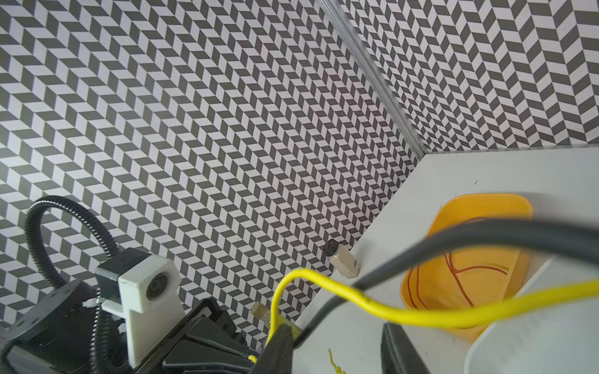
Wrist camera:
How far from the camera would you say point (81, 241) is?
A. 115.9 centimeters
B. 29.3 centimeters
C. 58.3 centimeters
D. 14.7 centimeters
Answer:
C
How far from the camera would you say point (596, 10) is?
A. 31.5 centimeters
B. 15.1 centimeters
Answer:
A
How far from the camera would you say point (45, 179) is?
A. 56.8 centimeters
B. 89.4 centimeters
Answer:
A
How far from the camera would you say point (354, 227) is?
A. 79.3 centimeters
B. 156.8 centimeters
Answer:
A
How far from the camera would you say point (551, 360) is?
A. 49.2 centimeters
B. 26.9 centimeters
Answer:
B
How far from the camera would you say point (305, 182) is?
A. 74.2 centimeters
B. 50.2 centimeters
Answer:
A
